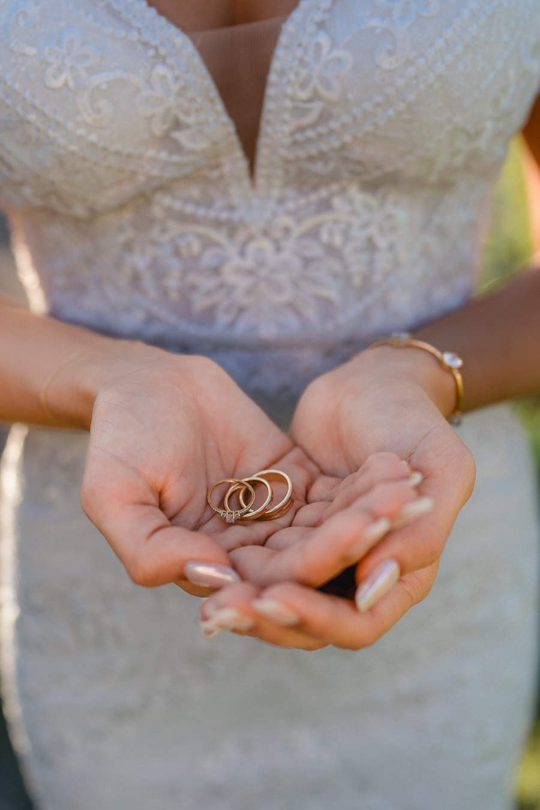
Prompt: Report the depth value at the gold bracelet. (Unit: meters) Leave out the unit.
Response: 0.549

Prompt: Pick the nearer of the surface at x=73, y=458 and the surface at x=104, y=117.
Response: surface at x=104, y=117

Prompt: How far into the scene is the gold ring at pixel x=282, y=503, counting from the camera? (Unit: meters) Leave out the unit.
Response: 0.473

Prompt: What's the range from the camera to the surface at x=474, y=362? (Unit: meters) Leave out the unit.
Response: 0.571

Prompt: what depth is the surface at x=376, y=152 at
(Unit: meters) Leave out the unit.
Response: 0.528

